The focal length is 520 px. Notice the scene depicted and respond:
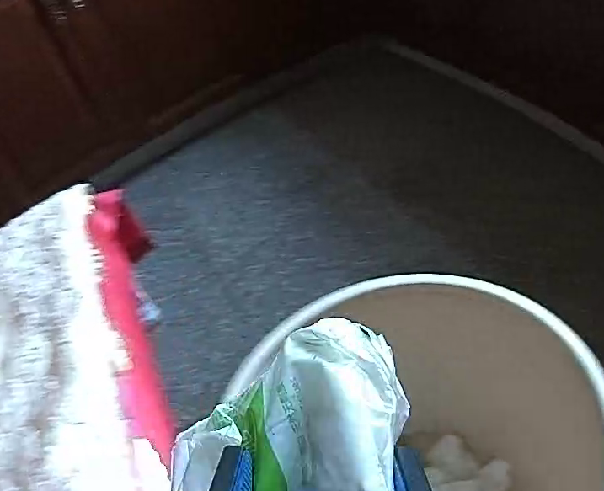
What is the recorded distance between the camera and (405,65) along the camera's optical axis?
1.543 m

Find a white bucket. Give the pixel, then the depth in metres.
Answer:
(431, 282), 0.375 metres

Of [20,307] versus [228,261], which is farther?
[228,261]

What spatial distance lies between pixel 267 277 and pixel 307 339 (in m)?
0.954

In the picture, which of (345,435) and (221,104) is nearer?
(345,435)

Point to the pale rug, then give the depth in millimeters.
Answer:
[27, 375], 305 millimeters

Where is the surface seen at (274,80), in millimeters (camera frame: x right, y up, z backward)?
(-86, 515, -1561)

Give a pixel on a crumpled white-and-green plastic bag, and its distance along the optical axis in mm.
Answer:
(339, 408), 109 mm

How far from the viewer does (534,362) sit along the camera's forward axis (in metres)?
0.352

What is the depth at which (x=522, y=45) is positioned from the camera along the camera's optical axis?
1.070 meters

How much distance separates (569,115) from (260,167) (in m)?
0.780

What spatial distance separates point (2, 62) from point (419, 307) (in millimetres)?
1241

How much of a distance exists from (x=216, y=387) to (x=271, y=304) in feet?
0.660

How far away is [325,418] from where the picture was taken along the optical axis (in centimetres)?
10.9

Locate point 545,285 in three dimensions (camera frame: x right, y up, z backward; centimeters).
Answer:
(44.6, -6.1, -88.2)

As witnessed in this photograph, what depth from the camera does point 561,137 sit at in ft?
3.730

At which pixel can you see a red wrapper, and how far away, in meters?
(128, 307), 0.380 meters

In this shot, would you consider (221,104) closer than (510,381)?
No

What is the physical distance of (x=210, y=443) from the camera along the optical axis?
0.419 feet

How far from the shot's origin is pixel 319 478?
10.3cm

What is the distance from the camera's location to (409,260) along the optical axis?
1.008 meters
